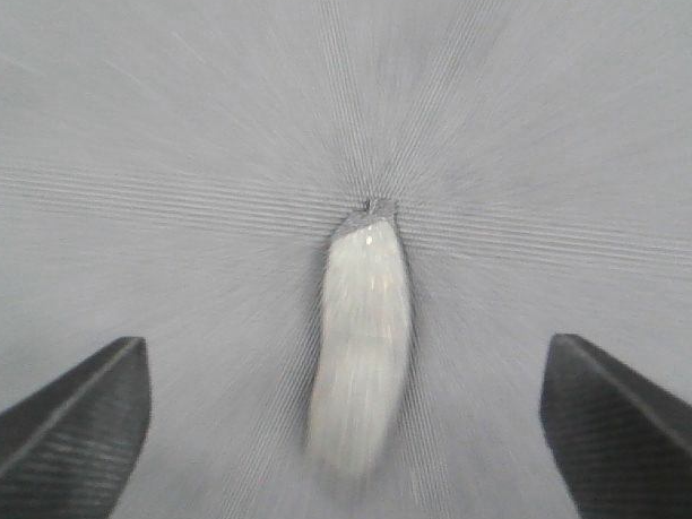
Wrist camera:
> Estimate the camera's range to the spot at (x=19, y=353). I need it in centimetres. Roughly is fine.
It's about 24 cm away.
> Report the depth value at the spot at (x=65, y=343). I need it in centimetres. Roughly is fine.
About 24 cm.
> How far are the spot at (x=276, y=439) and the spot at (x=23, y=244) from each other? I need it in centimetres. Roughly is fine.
Around 14 cm.
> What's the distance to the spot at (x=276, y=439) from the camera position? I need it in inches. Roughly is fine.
Close to 9 in.
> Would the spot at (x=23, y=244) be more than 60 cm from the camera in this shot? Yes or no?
no
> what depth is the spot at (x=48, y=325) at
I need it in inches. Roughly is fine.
The spot at (x=48, y=325) sits about 9 in away.
